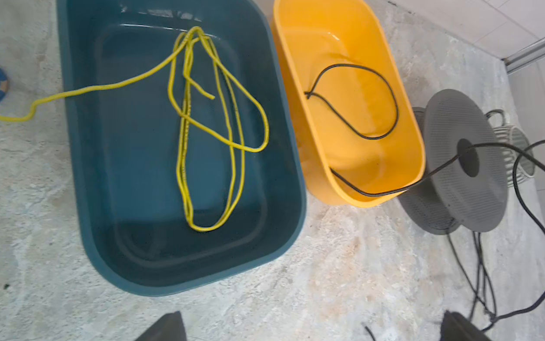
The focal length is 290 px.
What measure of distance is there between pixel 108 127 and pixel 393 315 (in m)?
0.366

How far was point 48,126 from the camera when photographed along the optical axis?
10.21 inches

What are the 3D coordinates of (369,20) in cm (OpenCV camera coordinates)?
(13.1, -18.7, 36.9)

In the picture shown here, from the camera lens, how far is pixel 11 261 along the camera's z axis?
0.234m

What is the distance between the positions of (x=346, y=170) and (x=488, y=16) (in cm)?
51.8

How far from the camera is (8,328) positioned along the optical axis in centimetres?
22.6

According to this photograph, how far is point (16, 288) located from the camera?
0.761ft

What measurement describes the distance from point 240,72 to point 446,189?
28.9 centimetres

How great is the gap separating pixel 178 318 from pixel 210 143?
8.60 inches

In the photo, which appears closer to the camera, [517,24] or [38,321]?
[38,321]

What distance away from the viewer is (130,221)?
0.263m

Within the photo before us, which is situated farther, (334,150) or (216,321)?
(334,150)

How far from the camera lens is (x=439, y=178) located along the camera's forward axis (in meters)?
0.349

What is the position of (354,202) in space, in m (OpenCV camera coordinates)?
(0.083, 0.030, 0.286)

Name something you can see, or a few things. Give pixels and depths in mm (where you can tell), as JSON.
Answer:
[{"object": "blue bin", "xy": [90, 63], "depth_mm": 269}, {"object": "yellow-green cord", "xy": [227, 121]}]

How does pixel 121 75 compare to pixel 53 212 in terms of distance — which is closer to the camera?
pixel 53 212

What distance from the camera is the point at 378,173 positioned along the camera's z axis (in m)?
0.387

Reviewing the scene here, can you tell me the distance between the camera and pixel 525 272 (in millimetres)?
500
